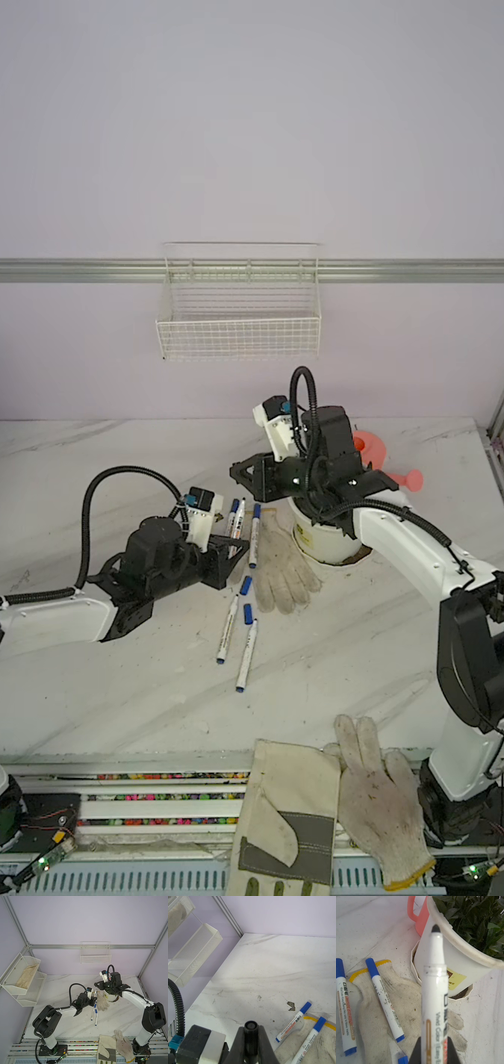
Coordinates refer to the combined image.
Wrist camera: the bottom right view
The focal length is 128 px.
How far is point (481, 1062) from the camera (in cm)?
23.3
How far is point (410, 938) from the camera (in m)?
0.324
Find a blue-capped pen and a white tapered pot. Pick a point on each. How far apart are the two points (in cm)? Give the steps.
Blue-capped pen: pixel (343, 1006), depth ≈ 17.5 cm
White tapered pot: pixel (453, 963), depth ≈ 18.4 cm
Difference in the image plane ≈ 16.1 cm
Depth difference = 18.4 − 17.5 = 0.9 cm
Distance = √(difference in the image plane² + depth difference²) = √(16.1² + 0.9²) = 16.1 cm
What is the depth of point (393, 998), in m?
0.213
